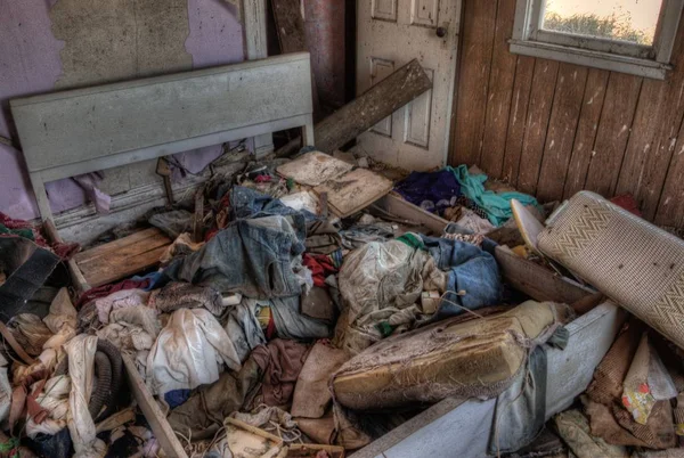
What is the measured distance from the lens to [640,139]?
10.5 feet

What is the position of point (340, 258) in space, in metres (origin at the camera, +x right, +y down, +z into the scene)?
(-0.01, 0.16, 3.00)

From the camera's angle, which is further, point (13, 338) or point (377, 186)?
point (377, 186)

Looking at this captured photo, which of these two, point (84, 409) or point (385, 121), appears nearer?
point (84, 409)

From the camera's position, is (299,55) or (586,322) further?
(299,55)

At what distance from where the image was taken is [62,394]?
2188 mm

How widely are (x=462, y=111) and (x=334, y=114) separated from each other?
3.33ft

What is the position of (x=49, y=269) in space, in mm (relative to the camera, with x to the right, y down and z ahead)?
(-1460, 202, 2662)

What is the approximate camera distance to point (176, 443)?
202 centimetres

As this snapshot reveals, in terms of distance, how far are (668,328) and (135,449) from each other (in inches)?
90.6

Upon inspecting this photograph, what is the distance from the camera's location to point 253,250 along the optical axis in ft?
8.88

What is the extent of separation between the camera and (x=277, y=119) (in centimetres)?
398

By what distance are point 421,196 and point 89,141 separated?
7.45ft

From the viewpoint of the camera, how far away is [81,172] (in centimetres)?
329

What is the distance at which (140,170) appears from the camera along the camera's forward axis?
3699 millimetres

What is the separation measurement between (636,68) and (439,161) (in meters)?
1.63

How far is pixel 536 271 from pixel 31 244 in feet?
8.50

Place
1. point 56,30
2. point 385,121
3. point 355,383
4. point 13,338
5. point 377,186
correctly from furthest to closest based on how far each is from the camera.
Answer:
point 385,121
point 377,186
point 56,30
point 13,338
point 355,383

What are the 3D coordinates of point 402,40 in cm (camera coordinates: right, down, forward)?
(49, -151, 427)

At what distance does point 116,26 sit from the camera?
3.27 metres

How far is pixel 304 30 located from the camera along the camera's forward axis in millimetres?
4320

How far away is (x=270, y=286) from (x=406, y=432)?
3.66ft

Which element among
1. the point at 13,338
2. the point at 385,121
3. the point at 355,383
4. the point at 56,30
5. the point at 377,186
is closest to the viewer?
the point at 355,383
